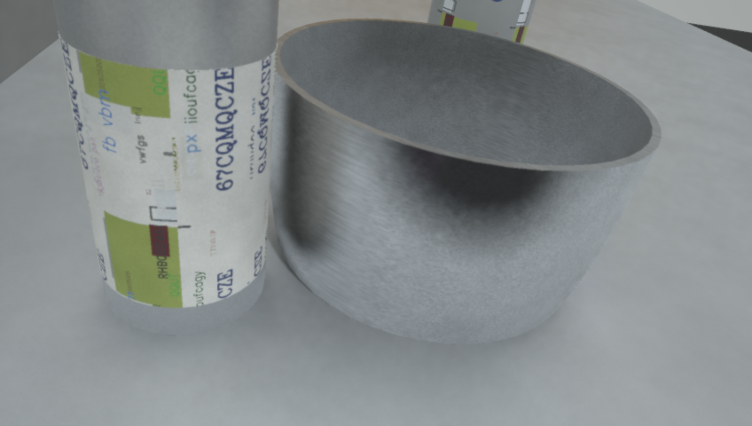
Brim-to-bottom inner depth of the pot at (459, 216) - 9 cm
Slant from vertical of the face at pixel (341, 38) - 0°
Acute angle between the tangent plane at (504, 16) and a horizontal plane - 90°
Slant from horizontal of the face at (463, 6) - 90°
